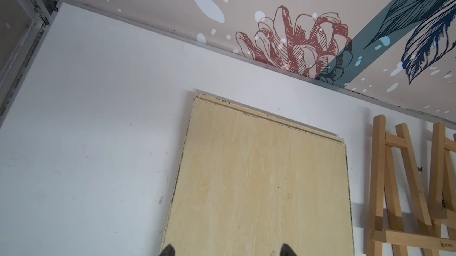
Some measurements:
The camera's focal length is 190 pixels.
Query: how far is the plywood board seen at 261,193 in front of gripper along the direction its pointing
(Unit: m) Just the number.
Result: 0.159
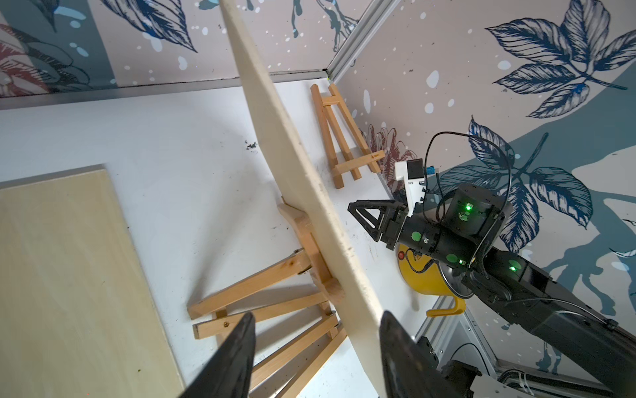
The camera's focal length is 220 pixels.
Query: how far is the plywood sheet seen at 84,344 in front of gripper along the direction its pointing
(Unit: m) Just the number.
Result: 0.100
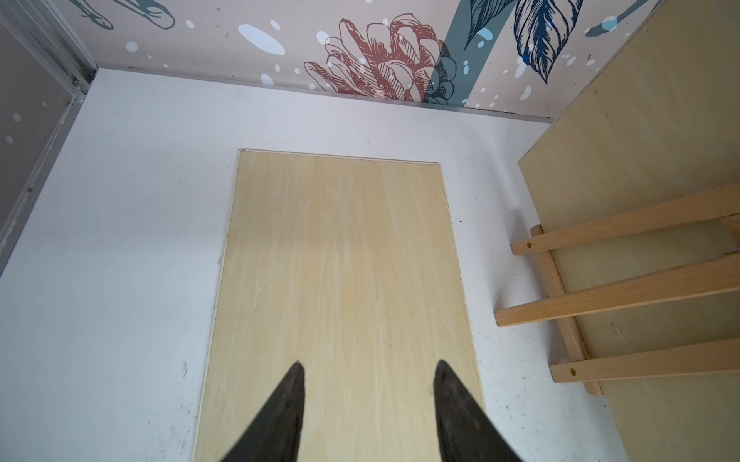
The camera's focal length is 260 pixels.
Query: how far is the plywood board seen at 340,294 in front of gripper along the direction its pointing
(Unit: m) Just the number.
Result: 0.175
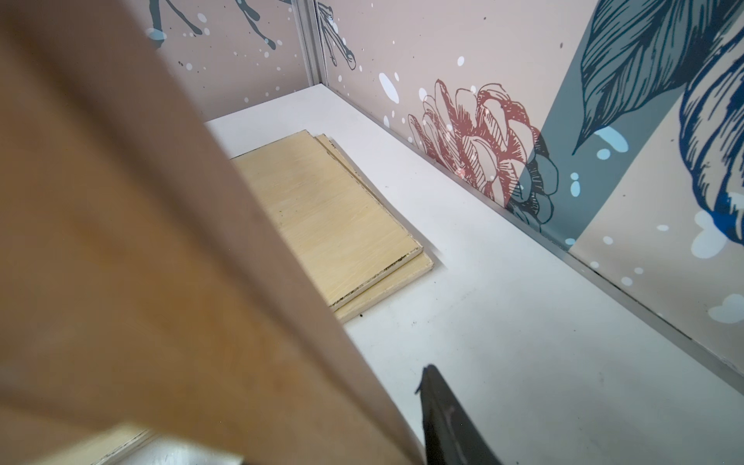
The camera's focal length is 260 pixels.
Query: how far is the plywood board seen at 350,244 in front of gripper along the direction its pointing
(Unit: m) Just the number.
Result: 0.184
